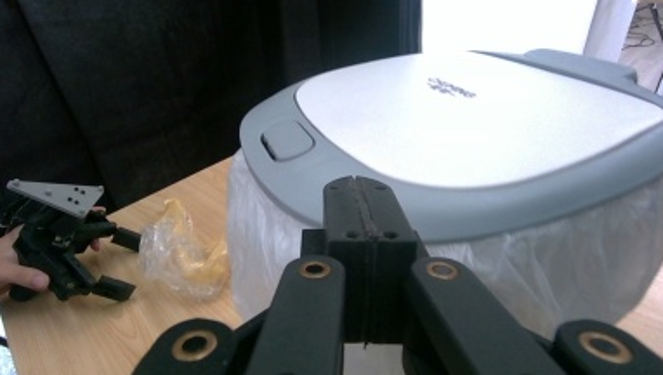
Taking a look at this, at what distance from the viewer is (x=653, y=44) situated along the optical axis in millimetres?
2874

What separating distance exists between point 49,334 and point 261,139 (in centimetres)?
39.1

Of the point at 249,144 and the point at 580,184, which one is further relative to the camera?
the point at 249,144

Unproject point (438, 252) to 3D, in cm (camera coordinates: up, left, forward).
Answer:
(-2.1, -3.5, 12.5)

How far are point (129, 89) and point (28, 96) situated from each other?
10.59 inches

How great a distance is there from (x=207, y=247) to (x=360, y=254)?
46.3 centimetres

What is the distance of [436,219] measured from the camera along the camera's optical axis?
0.421 feet

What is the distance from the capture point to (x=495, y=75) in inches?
8.53

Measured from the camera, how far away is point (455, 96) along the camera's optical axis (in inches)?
7.81

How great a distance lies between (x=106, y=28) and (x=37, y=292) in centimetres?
94.5

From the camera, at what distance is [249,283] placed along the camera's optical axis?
180 millimetres

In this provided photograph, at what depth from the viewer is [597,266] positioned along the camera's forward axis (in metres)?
0.144

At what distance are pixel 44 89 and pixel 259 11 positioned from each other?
0.781 meters

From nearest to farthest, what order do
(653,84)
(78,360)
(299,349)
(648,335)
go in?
(299,349)
(648,335)
(78,360)
(653,84)

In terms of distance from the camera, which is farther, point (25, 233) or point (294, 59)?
point (294, 59)

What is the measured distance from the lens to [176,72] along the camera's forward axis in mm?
1289

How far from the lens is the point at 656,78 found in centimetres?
233.1

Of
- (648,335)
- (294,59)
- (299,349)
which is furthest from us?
(294,59)

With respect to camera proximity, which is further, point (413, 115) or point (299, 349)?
point (413, 115)

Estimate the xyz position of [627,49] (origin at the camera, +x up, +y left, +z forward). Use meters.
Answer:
(1.020, -2.186, 2.825)

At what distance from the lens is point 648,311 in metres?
0.369

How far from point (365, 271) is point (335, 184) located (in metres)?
0.042

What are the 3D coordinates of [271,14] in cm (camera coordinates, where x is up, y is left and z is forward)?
(68.5, 23.8, 148.4)
